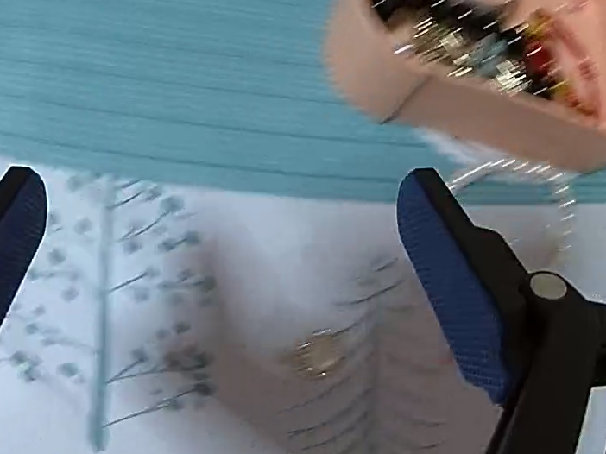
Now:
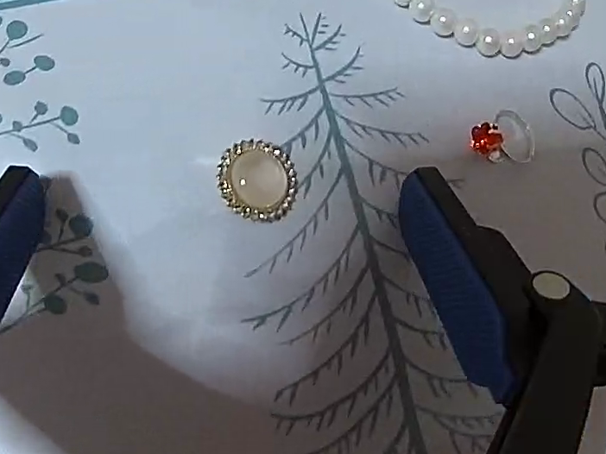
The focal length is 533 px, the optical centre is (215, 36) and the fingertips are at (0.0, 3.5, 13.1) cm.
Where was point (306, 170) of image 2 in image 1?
[349, 348]
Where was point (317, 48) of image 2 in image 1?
[379, 270]
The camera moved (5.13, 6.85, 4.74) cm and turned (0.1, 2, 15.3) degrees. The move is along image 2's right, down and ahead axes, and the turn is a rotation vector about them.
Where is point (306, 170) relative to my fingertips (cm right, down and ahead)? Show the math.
Match in image 1: (349, 348)
Lens distortion: too large to triangulate
Depth ≈ 12.3 cm
Right of the camera = (x - centre x) × depth / focal length = (306 - 215) × 12.3 / 533 = 2.1 cm
Down from the camera = (y - centre y) × depth / focal length = (170 - 36) × 12.3 / 533 = 3.1 cm
Offset = (right, down, depth) - fingertips = (2.1, 3.1, 12.3) - (0.0, 3.5, 13.1) = (2.1, -0.4, -0.8) cm
Is that point where the fingertips would close? maybe
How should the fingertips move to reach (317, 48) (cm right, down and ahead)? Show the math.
Match in image 1: (379, 270)
Lens distortion: too large to triangulate
Depth ≈ 14.1 cm
Right of the camera = (x - centre x) × depth / focal length = (317 - 215) × 14.1 / 533 = 2.7 cm
Down from the camera = (y - centre y) × depth / focal length = (48 - 36) × 14.1 / 533 = 0.3 cm
Offset = (right, down, depth) - fingertips = (2.7, 0.3, 14.1) - (0.0, 3.5, 13.1) = (2.7, -3.2, 1.0) cm
Is that point where the fingertips would close? no
